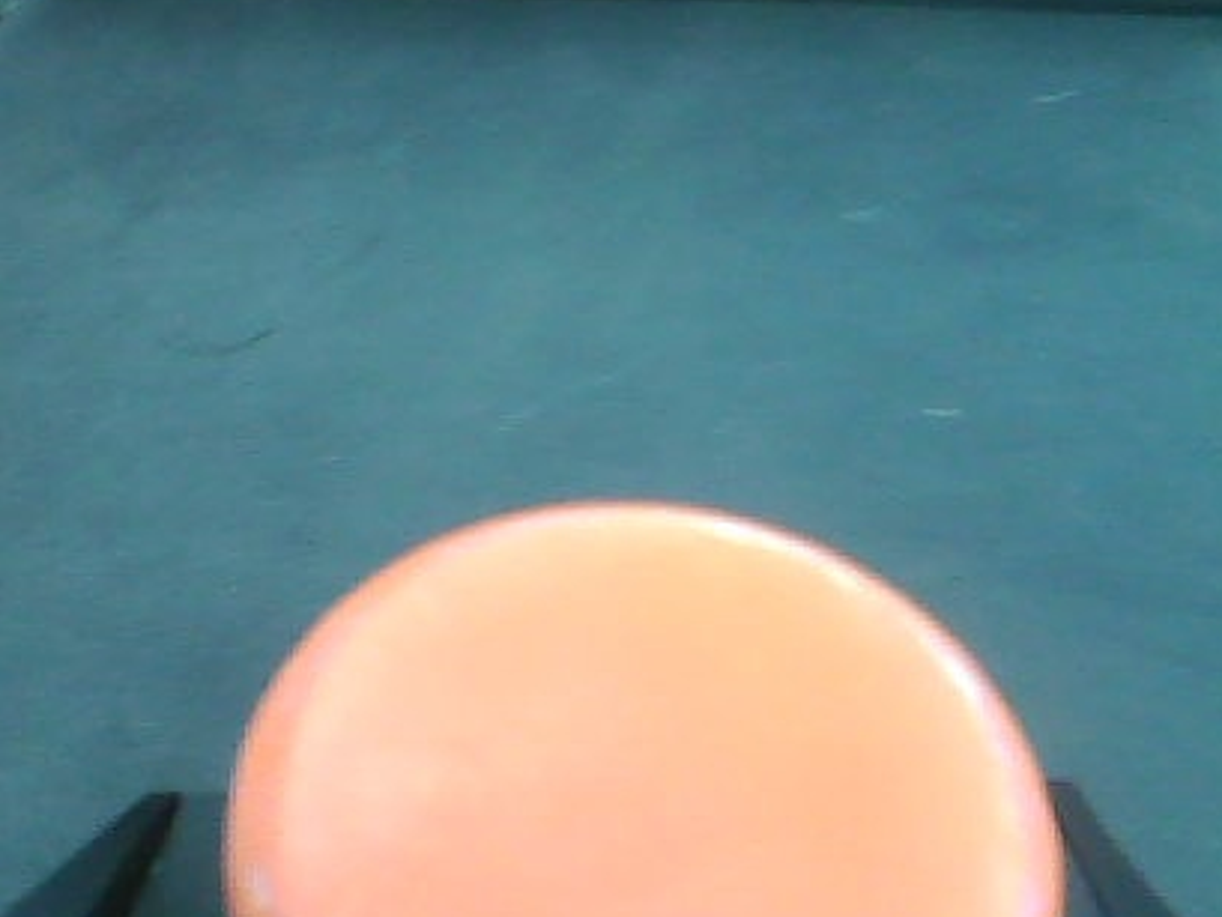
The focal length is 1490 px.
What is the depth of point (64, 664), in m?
0.426
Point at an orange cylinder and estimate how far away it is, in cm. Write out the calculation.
Position in the image: (646, 831)
Edges: (225, 873), (1065, 873)
Apparent size = 1065 − 225 = 840 px
Physical size ≈ 4.6 cm
Depth = focal length × physical size ÷ apparent size = 1490 × 4.6 ÷ 840 = 8.2 cm
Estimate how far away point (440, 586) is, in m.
0.096
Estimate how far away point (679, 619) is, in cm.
9.4
